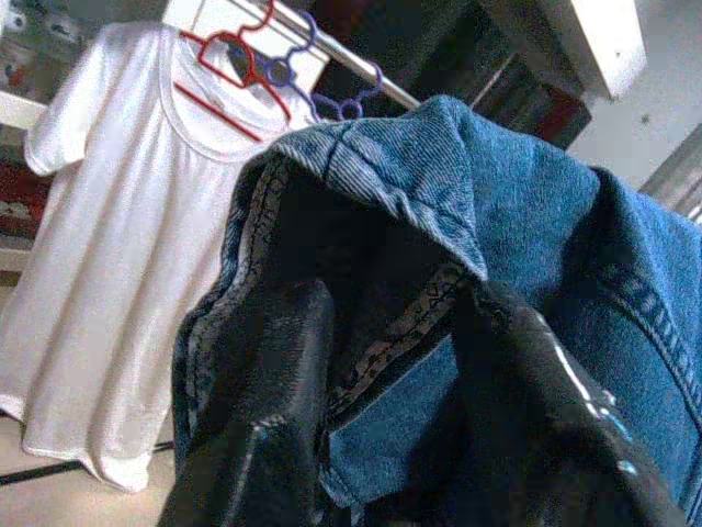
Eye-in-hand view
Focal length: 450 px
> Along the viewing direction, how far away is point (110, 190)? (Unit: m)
It's roughly 0.668 meters from the lens.
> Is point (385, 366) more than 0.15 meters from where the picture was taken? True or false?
False
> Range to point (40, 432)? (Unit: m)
I'd say 0.801 meters.
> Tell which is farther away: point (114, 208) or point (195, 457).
Looks like point (114, 208).
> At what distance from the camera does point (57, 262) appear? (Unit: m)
Its depth is about 0.714 meters.
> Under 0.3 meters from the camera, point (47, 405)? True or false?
False
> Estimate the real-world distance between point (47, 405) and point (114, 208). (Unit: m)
About 0.397 meters, straight-line.
